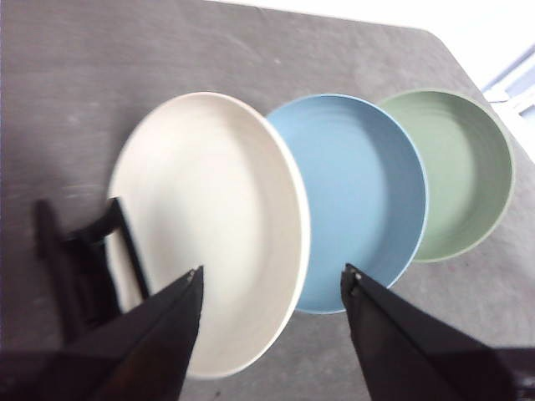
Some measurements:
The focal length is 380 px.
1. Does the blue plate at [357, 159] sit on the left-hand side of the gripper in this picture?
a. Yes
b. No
b
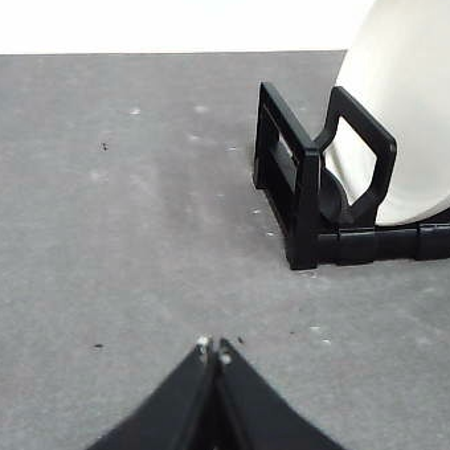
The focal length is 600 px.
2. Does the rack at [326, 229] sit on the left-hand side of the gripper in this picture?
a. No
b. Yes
a
